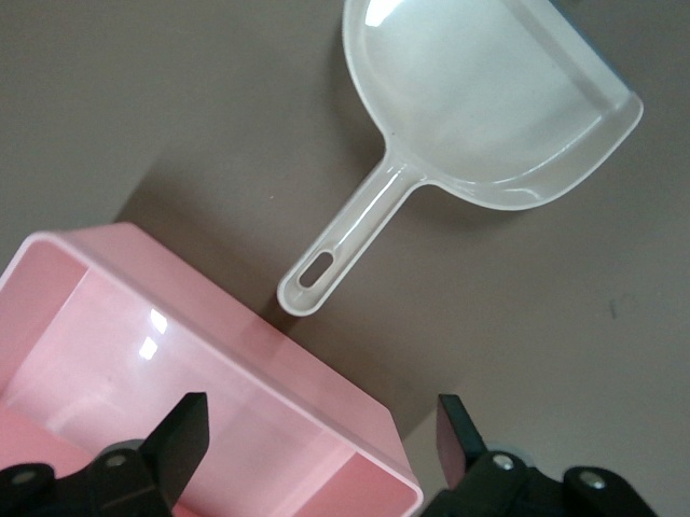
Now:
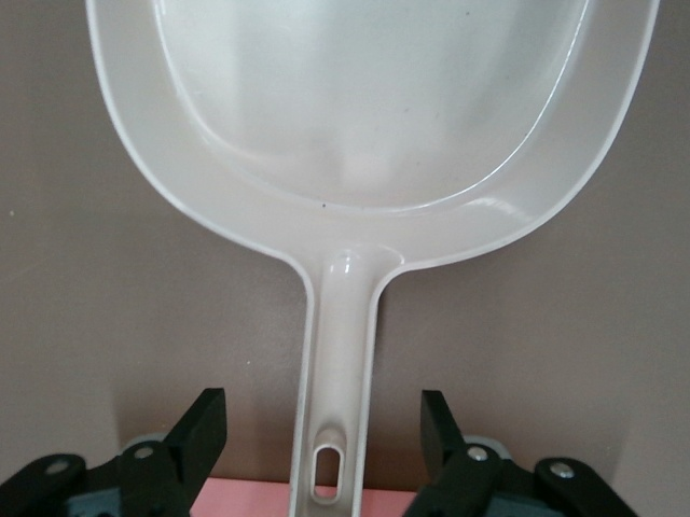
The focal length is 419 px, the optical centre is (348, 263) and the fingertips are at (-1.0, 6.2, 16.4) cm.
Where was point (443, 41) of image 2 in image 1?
[514, 97]
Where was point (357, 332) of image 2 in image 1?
[386, 204]
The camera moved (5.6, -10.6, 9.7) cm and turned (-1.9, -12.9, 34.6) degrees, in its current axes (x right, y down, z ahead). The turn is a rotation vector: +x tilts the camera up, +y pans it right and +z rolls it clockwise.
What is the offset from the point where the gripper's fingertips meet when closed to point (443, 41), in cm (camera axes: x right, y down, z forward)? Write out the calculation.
In image 1: (514, 97)
Lens distortion: small
Without the rotation = (514, 97) rotated by (1.9, 12.9, -34.6) degrees = (484, -36)
Shift in y = -36 - 41 = -77 px
Pixels from centre = -36 - 263 = -299 px
Depth = (focal length · move down - pixels from centre · move ahead) / shift = (419 · (-10.6) - (-299) · 9.7) / (-77) = (-4441.4 - (-2900.3)) / (-77) = -1541.1 / (-77) = 20.0 cm
Right of the camera = (x - centre x) · depth / focal length = (443 - 348) · 20.0 / 419 = 4.5 cm
Down from the camera = (y - centre y) · depth / focal length = (41 - 263) · 20.0 / 419 = -10.6 cm
Offset = (right, down, depth) - fingertips = (4.5, -10.6, 20.0) - (-1.0, 6.2, 16.4) = (5.5, -16.8, 3.6) cm
Between the fingers? no
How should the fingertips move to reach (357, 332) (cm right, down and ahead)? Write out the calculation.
In image 1: (386, 204)
Lens distortion: small
Without the rotation = (386, 204) rotated by (1.9, 12.9, -34.6) degrees = (432, 148)
Shift in y = 148 - 332 = -184 px
Pixels from centre = 148 - 263 = -115 px
Depth = (focal length · move down - pixels from centre · move ahead) / shift = (419 · (-10.6) - (-115) · 9.7) / (-184) = (-4441.4 - (-1115.5)) / (-184) = -3325.9 / (-184) = 18.1 cm
Right of the camera = (x - centre x) · depth / focal length = (357 - 348) · 18.1 / 419 = 0.4 cm
Down from the camera = (y - centre y) · depth / focal length = (332 - 263) · 18.1 / 419 = 3.0 cm
Offset = (right, down, depth) - fingertips = (0.4, 3.0, 18.1) - (-1.0, 6.2, 16.4) = (1.4, -3.2, 1.7) cm
Between the fingers? no
